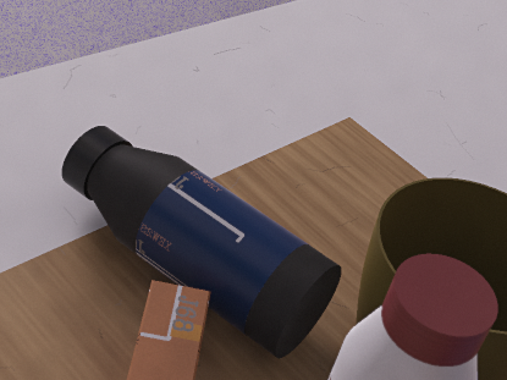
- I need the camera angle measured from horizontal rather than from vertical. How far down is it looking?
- Around 41 deg
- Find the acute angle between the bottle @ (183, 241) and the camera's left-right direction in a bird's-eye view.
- Around 38 deg
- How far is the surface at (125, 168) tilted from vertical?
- Around 58 deg
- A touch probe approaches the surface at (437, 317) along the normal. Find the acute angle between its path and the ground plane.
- Around 90 deg
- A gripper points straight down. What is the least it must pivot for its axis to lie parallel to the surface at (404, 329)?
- Around 0 deg
